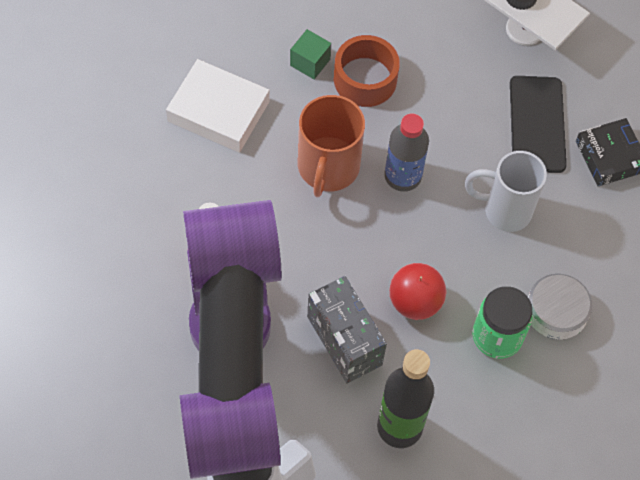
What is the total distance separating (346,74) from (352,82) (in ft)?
0.216

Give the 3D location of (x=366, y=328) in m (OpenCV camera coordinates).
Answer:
(0.059, 0.113, 1.775)

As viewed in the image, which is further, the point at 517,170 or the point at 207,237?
the point at 517,170

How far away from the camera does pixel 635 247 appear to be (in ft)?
6.323

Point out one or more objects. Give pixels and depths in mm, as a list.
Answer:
- mug (330, 132): 1973 mm
- can (559, 306): 1846 mm

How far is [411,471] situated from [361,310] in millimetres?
215

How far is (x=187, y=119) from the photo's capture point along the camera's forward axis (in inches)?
77.10

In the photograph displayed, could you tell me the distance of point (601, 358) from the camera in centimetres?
185.2

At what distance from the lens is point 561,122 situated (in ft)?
6.572

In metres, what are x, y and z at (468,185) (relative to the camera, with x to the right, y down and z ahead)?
(0.203, -0.074, 1.895)

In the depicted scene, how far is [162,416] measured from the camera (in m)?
1.797

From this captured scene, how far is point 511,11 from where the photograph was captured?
2.009 meters

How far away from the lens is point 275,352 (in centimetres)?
184.1

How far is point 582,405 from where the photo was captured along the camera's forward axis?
182.2 cm

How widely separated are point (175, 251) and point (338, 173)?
0.248 m

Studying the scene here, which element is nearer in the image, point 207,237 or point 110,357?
point 207,237

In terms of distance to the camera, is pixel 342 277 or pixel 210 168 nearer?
pixel 342 277

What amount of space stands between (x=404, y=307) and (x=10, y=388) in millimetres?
524
